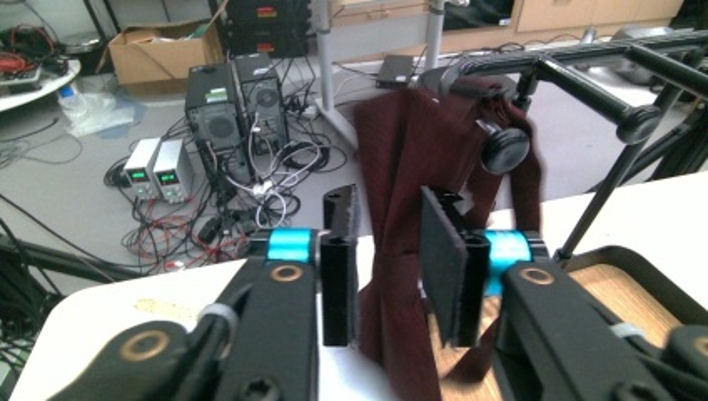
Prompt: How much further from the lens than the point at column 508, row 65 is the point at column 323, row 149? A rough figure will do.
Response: Around 1.5 meters.

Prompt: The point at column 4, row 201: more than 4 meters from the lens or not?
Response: No.

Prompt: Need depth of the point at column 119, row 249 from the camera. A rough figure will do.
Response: Around 1.3 meters.

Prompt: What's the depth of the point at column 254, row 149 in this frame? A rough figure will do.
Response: Around 1.6 meters.

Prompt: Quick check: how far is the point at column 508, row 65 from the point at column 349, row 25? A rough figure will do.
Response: Around 1.6 meters.

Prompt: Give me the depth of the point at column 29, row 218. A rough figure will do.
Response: Around 1.4 meters.

